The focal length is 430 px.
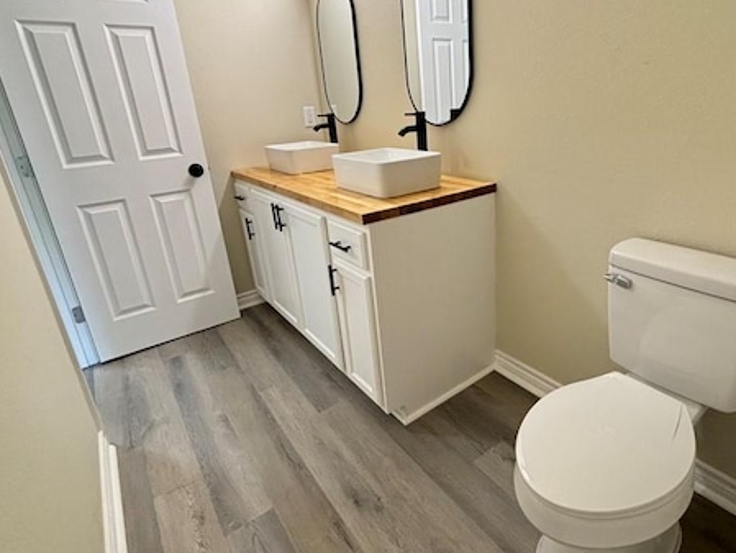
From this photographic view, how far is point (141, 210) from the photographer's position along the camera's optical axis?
2280 mm

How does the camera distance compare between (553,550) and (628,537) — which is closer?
(628,537)

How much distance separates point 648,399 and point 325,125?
2.20m

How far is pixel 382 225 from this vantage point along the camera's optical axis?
139cm

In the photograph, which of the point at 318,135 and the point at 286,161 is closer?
the point at 286,161

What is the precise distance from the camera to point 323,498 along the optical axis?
1.45 m

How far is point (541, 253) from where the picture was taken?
1.51m

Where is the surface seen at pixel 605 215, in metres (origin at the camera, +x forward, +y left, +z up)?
(1.25, -0.76, 0.19)

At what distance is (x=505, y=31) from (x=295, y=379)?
1.67 meters

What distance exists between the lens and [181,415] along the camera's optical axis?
6.34 feet

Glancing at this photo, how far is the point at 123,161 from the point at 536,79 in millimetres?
1916

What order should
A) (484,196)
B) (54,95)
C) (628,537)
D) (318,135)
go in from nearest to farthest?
1. (628,537)
2. (484,196)
3. (54,95)
4. (318,135)

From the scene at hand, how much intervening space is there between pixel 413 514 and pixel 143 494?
90cm

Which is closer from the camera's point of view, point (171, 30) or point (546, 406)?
point (546, 406)

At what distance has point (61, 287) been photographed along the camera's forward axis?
2.24 meters

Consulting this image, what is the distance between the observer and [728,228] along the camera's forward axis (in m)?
0.97

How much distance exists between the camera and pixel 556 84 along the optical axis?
1.26 m

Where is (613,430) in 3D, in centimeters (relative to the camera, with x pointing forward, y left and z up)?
(96, -58, -36)

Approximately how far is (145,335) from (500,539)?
6.55ft

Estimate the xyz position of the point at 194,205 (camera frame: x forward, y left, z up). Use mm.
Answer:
(2394, 896, 388)

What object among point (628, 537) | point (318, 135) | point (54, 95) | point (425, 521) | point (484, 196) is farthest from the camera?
point (318, 135)

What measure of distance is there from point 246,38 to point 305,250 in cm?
135

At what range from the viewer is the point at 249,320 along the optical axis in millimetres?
2637
